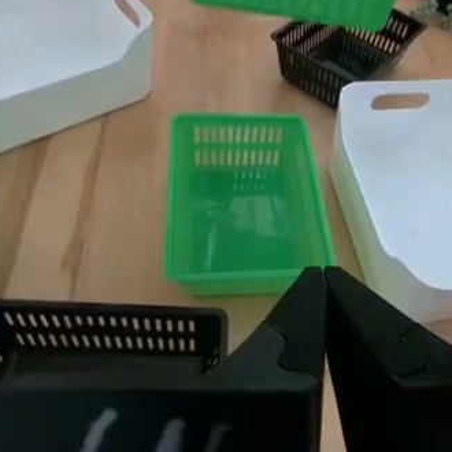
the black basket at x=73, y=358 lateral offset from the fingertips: Left 142 mm
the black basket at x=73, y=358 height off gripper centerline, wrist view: Down 134 mm
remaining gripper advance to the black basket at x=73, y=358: 135 mm
